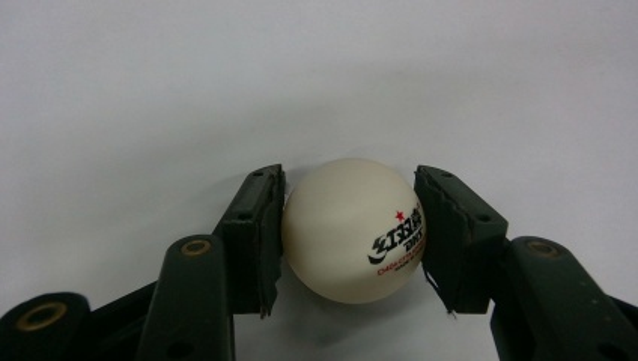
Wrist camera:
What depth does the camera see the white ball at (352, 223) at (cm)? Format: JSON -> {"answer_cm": 7.5}
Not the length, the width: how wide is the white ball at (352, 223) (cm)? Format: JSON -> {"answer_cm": 3.6}
